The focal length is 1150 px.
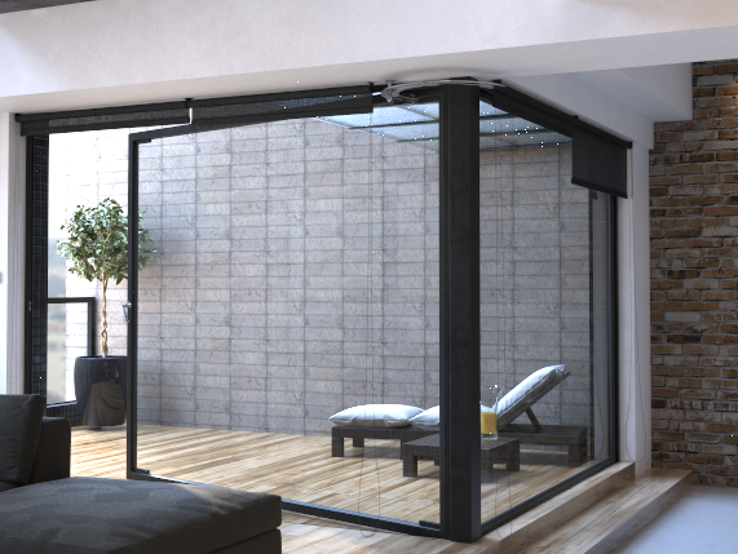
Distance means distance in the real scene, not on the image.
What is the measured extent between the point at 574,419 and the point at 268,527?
9.35 feet

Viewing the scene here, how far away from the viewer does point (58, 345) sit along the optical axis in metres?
9.51

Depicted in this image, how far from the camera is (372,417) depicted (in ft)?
17.9

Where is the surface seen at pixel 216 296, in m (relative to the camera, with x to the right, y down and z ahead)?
(-0.83, 0.11, 6.27)

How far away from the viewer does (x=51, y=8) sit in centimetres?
546

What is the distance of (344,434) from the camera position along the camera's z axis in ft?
18.3

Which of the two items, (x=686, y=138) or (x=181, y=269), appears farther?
(x=686, y=138)

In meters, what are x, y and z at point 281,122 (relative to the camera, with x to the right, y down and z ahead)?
(-0.46, -0.80, 5.92)

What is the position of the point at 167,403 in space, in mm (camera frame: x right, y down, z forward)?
(-1150, 722, 6560)

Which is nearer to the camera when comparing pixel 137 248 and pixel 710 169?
pixel 137 248

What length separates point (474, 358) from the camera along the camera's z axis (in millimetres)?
5075

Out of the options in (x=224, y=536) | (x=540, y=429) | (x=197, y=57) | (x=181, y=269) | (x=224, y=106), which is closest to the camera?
(x=224, y=536)

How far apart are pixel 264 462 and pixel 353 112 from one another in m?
1.93

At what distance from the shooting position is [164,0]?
16.9 feet

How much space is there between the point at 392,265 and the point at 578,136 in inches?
63.4

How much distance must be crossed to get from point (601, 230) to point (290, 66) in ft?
9.76

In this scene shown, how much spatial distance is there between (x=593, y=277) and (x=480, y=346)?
207 cm

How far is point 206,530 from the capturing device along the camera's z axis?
12.6 feet

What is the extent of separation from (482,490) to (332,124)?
6.26ft

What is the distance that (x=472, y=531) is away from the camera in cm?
504

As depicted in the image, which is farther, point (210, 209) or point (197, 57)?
point (210, 209)

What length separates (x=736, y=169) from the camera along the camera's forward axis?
7513 mm

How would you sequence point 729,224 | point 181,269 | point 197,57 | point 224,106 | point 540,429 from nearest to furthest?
1. point 197,57
2. point 224,106
3. point 540,429
4. point 181,269
5. point 729,224
